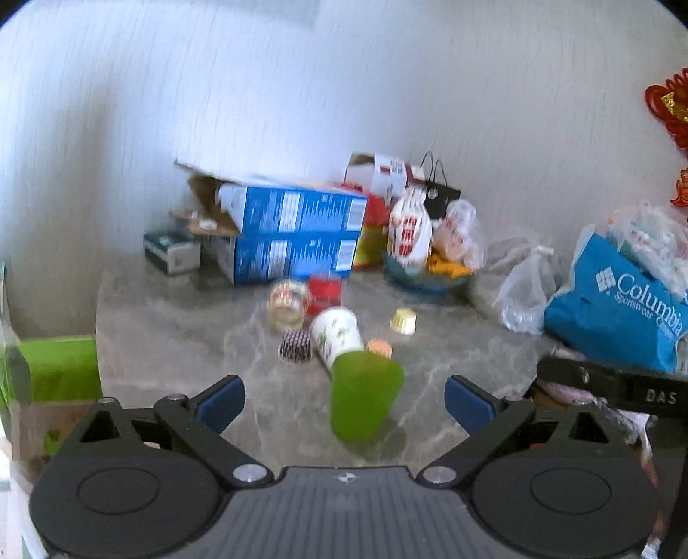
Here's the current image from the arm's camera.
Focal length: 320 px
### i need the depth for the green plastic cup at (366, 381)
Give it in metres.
Approximately 0.302 metres.

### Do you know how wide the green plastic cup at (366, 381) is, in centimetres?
Approximately 6.6 centimetres.

